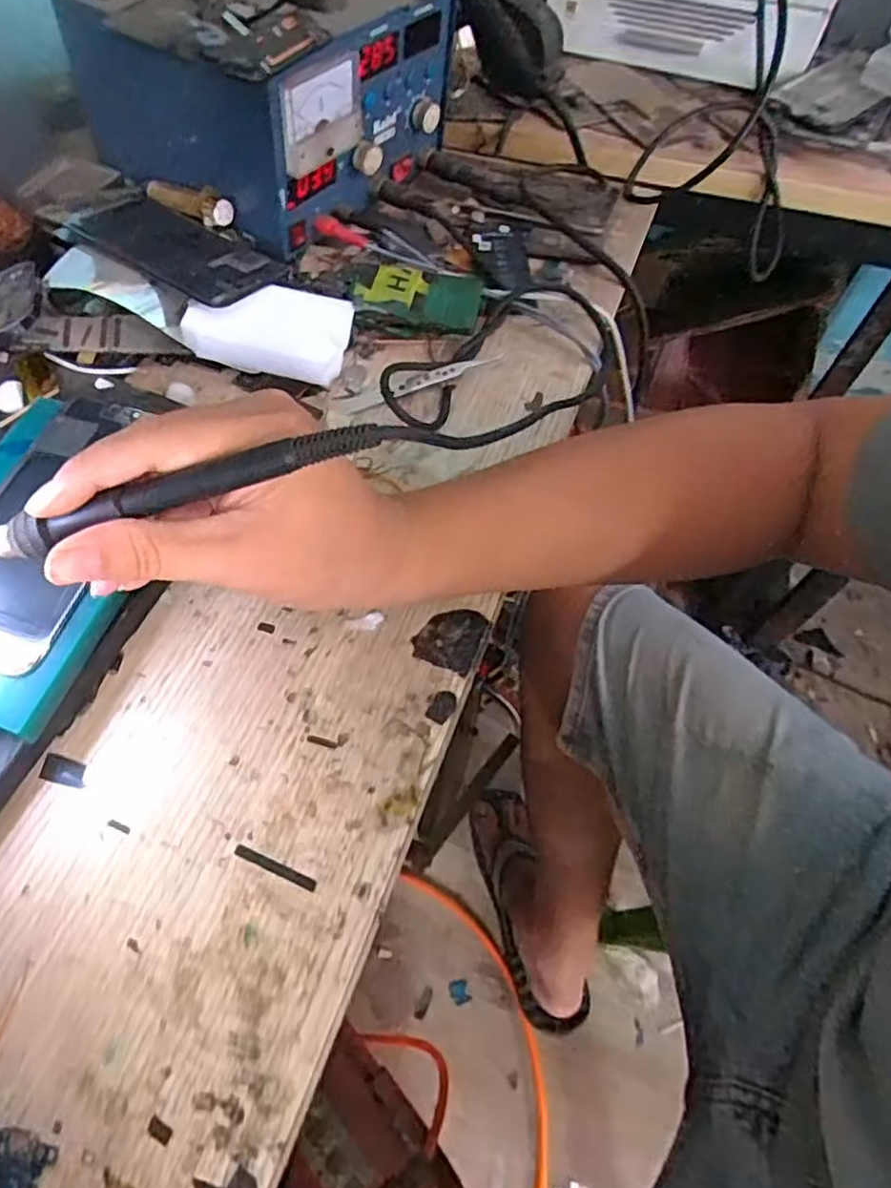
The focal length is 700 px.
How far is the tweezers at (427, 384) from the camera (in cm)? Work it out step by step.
Edge pixels: (342, 415), (497, 359)
Actual size across the line of sight ≈ 10.1 cm
Size in the image = √((497 − 342)² + (415 − 359)²) = 165 px
Depth = focal length × actual size ÷ size in the image = 700 × 10.1 ÷ 165 = 42.8 cm
